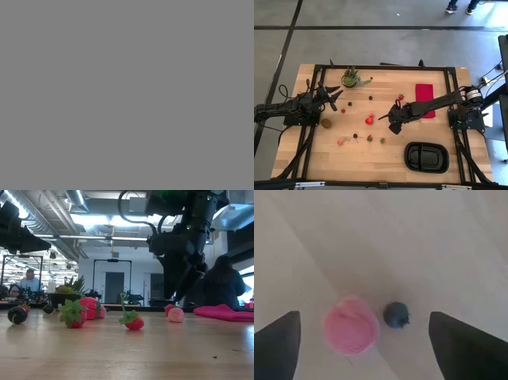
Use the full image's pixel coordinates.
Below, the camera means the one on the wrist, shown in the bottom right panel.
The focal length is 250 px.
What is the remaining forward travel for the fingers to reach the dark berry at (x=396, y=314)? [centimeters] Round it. Roughly 3 centimeters ahead of the tips.
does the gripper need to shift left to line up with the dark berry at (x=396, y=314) Nope.
